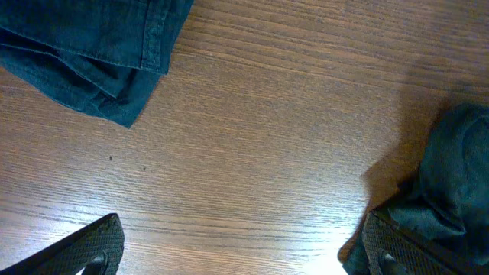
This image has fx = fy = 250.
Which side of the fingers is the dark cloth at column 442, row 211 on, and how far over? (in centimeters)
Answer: right: 17.0 centimeters
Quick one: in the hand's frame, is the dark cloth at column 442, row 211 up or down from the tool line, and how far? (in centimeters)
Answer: down: 7.7 centimeters
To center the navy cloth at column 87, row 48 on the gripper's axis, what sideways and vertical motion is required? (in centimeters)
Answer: left: 10.2 centimeters; up: 5.4 centimeters
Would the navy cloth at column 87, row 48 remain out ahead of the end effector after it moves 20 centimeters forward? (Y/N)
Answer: N
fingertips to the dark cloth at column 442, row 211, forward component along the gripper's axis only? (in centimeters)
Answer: 9.1 centimeters
